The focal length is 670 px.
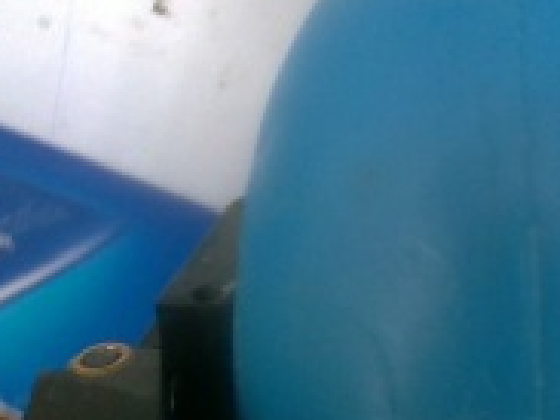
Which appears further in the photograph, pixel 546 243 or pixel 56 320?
pixel 56 320

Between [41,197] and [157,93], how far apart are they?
71 millimetres

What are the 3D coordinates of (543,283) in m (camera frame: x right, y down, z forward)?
(0.025, 0.007, 0.060)

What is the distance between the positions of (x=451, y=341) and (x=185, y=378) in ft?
0.115

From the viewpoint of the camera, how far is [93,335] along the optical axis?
9.33 inches

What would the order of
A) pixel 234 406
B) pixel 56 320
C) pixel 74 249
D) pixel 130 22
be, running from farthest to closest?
pixel 130 22, pixel 74 249, pixel 56 320, pixel 234 406

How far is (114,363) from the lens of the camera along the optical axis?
0.256 ft

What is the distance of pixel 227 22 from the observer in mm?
313

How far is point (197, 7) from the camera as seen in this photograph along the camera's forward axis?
0.315 meters

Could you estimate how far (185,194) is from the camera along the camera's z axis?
1.151 ft

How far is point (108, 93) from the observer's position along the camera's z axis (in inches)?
13.46

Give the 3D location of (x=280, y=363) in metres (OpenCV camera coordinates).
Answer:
(0.000, 0.016, 0.069)

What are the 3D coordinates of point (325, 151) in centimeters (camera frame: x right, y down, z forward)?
(0.5, -0.6, 7.1)

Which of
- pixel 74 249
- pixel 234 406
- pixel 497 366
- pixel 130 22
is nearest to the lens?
pixel 497 366

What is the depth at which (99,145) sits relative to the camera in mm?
354

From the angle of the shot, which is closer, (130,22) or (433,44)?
(433,44)

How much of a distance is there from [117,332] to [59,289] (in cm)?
2.9

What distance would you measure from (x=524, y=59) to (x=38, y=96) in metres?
0.321

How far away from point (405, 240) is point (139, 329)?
19.7 centimetres

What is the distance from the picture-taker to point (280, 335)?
0.228 ft

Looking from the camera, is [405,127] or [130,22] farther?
[130,22]

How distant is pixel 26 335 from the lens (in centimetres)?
22.8
